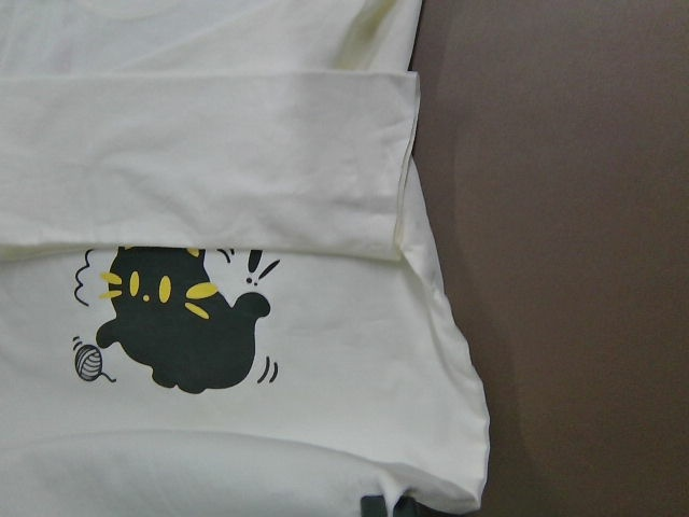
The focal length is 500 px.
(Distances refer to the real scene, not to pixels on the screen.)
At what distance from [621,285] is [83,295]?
0.396 metres

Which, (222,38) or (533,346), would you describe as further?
(222,38)

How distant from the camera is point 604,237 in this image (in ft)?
0.954

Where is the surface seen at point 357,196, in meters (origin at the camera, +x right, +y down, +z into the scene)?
(0.008, -0.041, 0.336)

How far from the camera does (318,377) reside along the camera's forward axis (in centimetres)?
34.7

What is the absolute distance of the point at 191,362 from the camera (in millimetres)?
376

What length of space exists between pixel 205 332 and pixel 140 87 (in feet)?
0.635

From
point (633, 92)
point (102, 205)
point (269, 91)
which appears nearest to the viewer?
point (633, 92)

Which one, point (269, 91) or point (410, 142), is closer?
point (410, 142)

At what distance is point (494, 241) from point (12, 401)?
1.401ft

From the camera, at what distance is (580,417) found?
29.6 cm

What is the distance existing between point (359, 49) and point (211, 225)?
16.3 cm

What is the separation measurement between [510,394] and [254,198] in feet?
0.711

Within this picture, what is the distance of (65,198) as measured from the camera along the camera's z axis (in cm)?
41.0

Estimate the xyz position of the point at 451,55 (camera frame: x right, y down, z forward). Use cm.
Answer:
(6.7, -12.9, 31.8)

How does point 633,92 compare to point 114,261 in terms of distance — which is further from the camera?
point 114,261

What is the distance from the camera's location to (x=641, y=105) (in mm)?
284

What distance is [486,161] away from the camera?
31.2cm

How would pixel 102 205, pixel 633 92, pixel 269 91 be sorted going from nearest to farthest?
pixel 633 92 < pixel 269 91 < pixel 102 205

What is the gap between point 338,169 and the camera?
1.113ft

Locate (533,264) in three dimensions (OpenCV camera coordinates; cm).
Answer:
(11.4, 0.5, 30.3)

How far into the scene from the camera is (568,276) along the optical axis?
0.297 m

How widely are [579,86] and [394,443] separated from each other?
24.9cm
